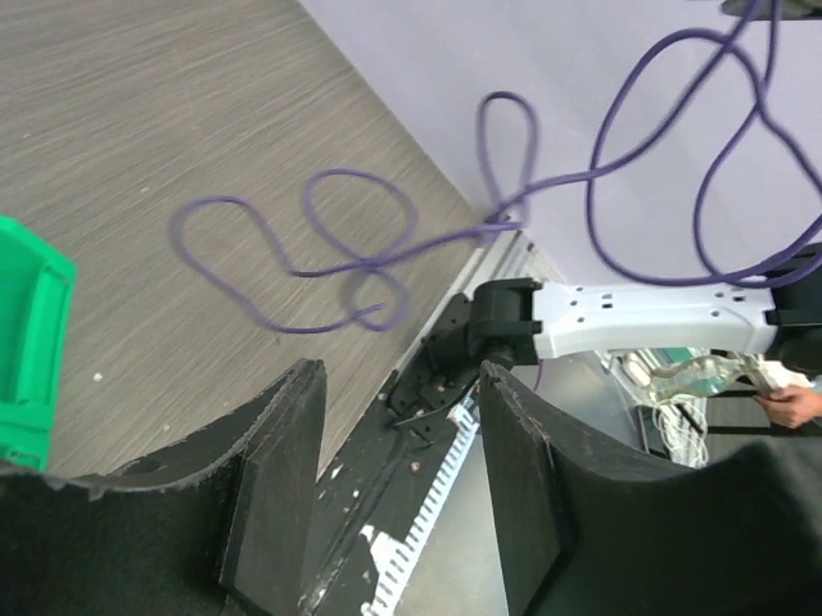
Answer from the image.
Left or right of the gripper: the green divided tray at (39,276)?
left

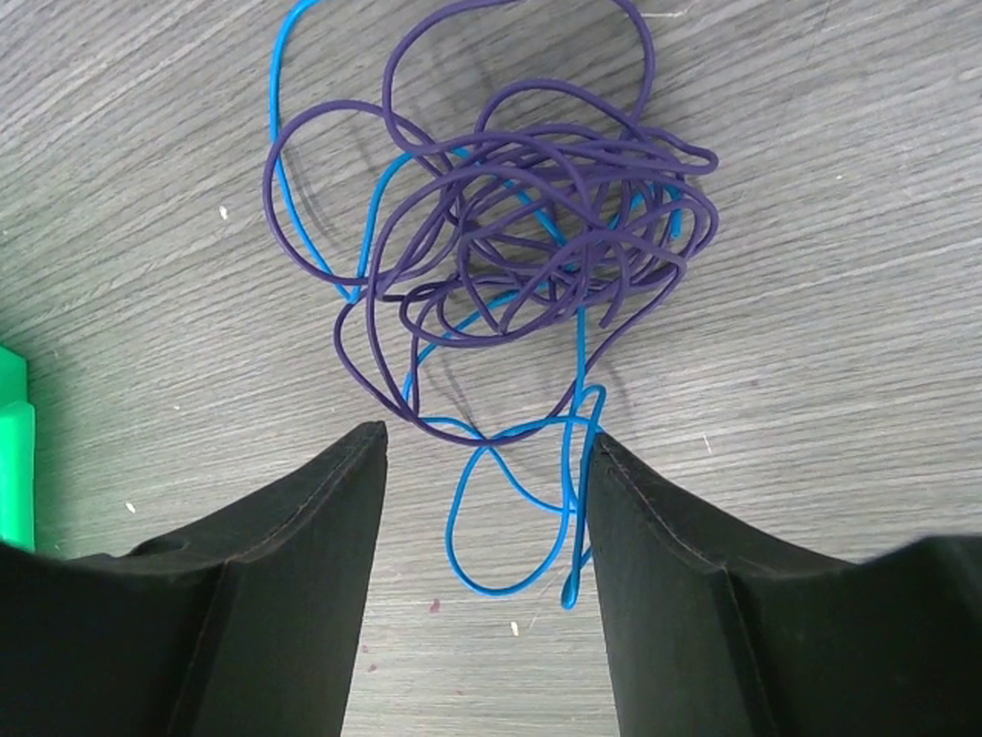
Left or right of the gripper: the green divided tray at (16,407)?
left

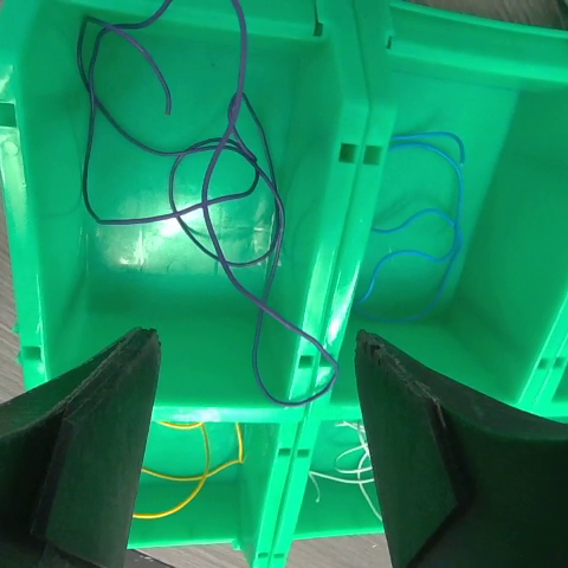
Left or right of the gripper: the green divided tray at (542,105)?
right

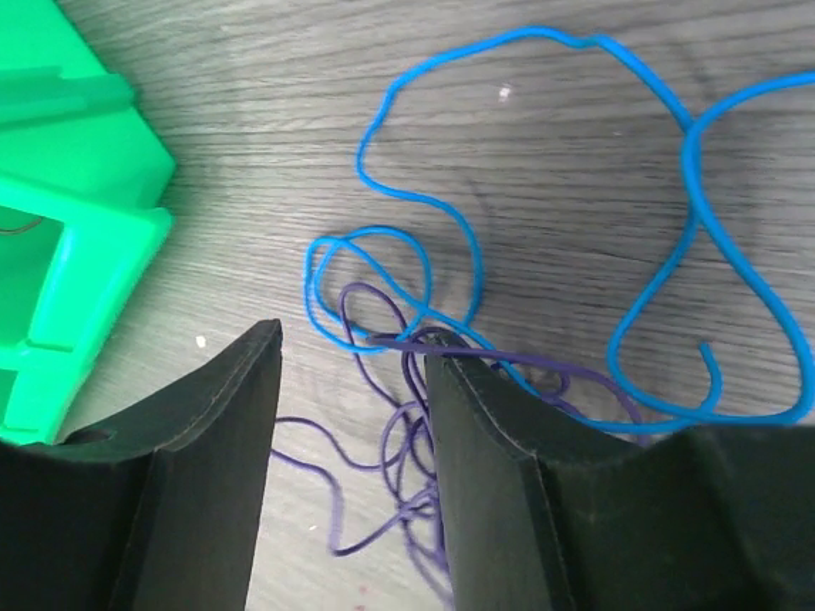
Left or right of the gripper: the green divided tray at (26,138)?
left

